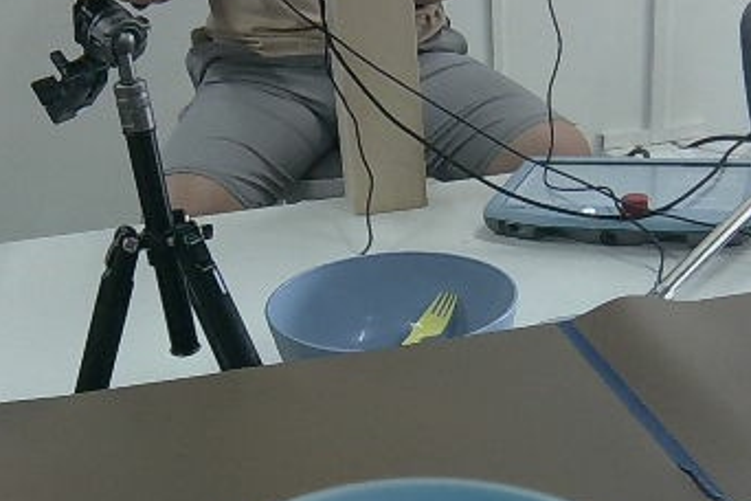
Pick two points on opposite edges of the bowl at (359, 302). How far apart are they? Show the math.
Physical size ≈ 19.7 cm
Opposite edges: (266, 317), (512, 282)
Size in the image = √((512 − 266)² + (317 − 282)²) = 248 px
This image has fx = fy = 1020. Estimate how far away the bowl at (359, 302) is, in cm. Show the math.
Distance from the camera = focal length × physical size / size in the image = 1020 × 19.7 / 248 = 81.0 cm
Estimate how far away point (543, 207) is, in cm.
113.3
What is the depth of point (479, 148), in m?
1.47
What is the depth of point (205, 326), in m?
0.72
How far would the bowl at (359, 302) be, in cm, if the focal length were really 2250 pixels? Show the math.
Distance from the camera = focal length × physical size / size in the image = 2250 × 19.7 / 248 = 178.7 cm
